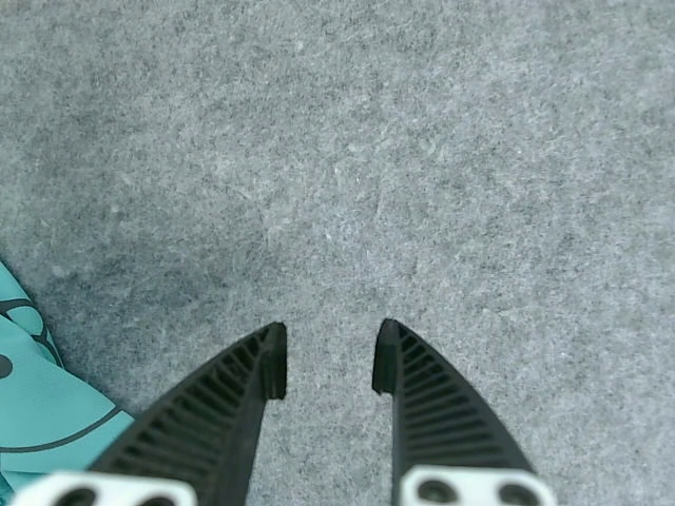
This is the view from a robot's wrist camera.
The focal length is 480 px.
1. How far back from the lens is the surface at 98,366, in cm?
Approximately 22.7 cm.
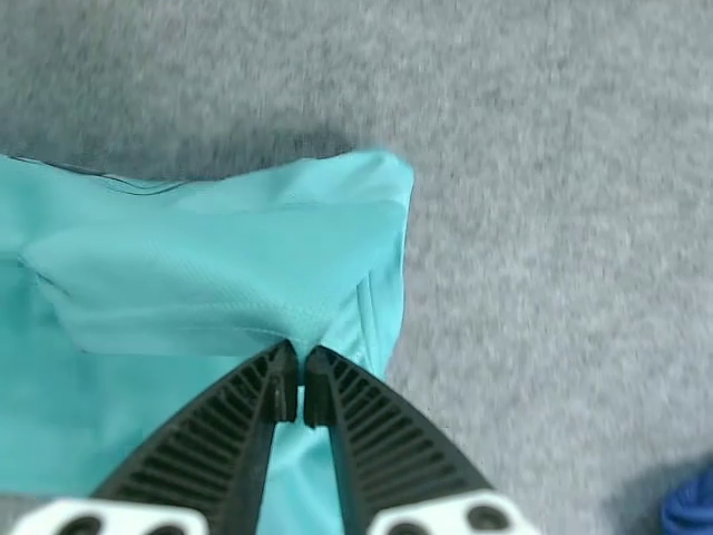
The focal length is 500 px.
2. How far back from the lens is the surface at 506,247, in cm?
Approximately 29.6 cm.
